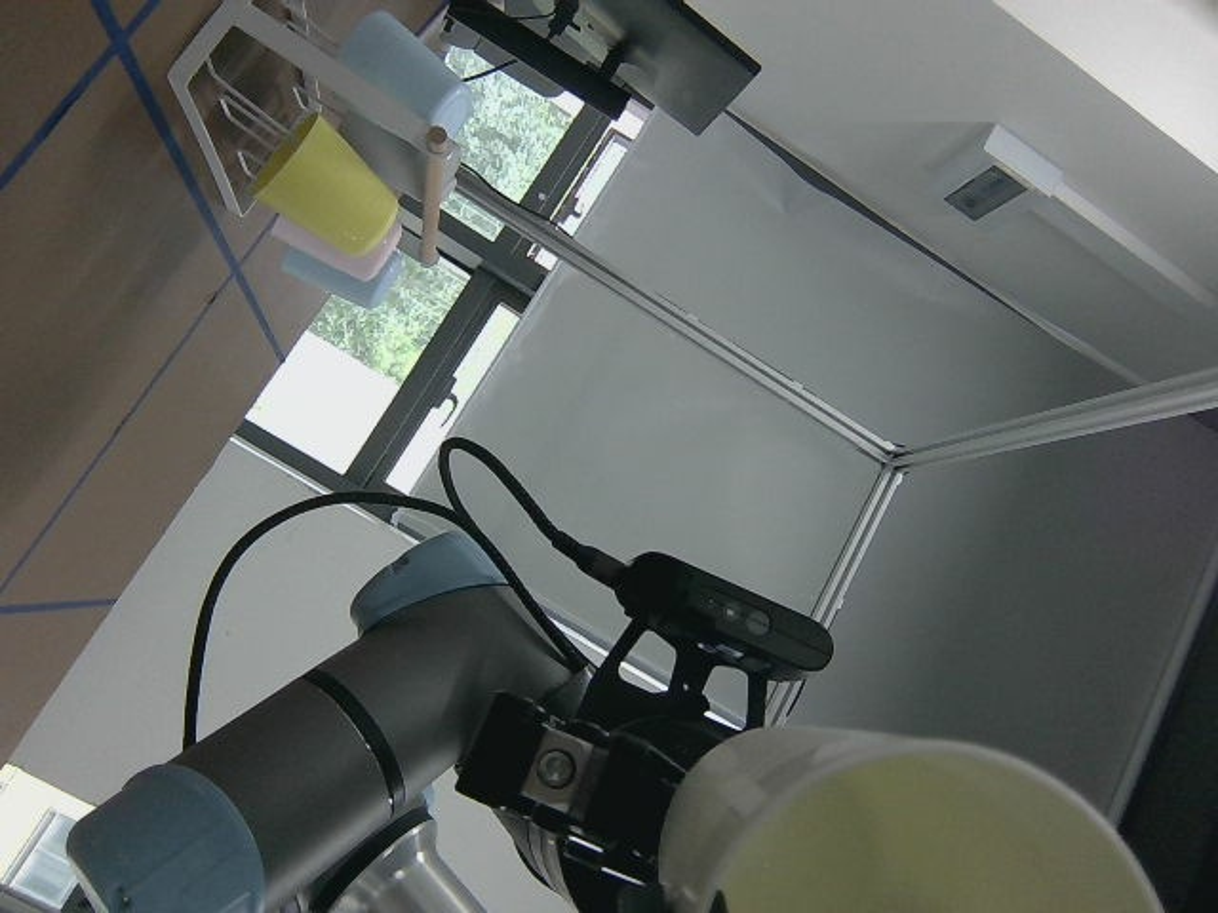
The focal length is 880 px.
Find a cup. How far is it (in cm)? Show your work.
Position in the image: (314, 181)
Endpoints: (299, 223), (362, 160)
Size in pixels = sqrt((362 - 299)^2 + (223 - 160)^2) = 89 px
True size ≈ 6.3 cm
Distance from the camera = focal length * true size / size in pixels = 880 * 6.3 / 89 = 62.3 cm
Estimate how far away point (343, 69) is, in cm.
60.6
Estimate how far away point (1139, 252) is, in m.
2.51
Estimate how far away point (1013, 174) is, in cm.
241.2
